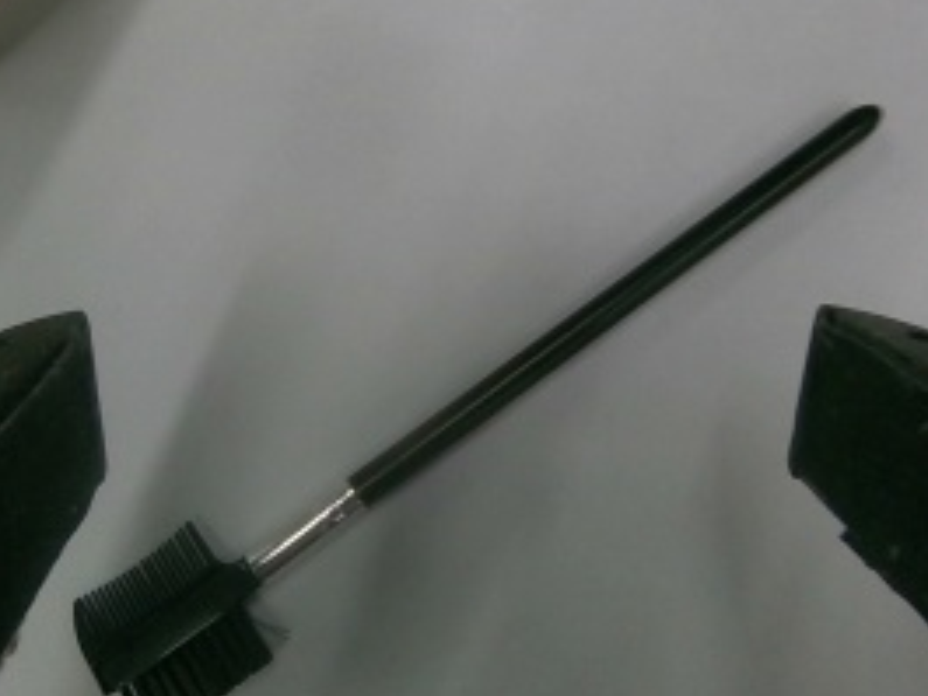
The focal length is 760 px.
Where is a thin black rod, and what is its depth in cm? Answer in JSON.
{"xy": [600, 316], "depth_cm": 12.8}
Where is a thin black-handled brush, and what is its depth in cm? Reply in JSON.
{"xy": [166, 631], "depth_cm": 11.7}
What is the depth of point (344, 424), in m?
0.128
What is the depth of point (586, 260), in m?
0.133
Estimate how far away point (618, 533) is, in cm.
12.5
